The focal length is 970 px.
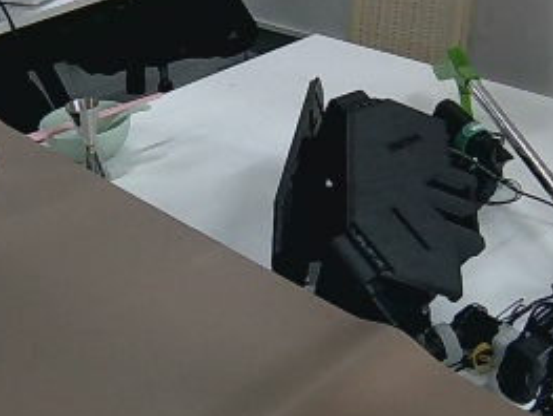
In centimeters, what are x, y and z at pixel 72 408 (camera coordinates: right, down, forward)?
(-16.6, 16.3, 78.2)

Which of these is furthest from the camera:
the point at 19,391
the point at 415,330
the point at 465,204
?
the point at 465,204

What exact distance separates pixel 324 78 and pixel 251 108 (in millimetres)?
153

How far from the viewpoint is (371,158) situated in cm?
98.1

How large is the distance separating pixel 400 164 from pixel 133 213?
11.57 inches

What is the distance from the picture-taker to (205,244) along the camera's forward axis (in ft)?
3.240

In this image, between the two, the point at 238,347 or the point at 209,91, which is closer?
the point at 238,347

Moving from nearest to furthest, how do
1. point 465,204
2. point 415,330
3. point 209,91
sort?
point 415,330, point 465,204, point 209,91

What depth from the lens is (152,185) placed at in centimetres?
132.4

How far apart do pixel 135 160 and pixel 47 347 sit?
579mm

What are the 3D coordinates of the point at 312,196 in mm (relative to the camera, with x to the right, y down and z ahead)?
(37, -12, 1010)

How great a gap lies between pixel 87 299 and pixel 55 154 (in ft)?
1.119

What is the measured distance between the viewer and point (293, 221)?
0.975 m

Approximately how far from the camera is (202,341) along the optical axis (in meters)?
0.846

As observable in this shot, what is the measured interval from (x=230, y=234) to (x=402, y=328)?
0.345 metres

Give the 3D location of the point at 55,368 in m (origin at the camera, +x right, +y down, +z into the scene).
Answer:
(-0.190, 0.139, 0.831)

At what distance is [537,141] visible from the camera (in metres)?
1.353

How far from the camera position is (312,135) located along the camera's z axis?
3.524 ft

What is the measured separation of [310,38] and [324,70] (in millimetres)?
166

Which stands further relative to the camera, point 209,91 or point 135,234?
point 209,91

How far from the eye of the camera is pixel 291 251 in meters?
0.959

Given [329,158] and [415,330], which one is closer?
[415,330]

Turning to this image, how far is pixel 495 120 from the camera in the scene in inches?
49.32
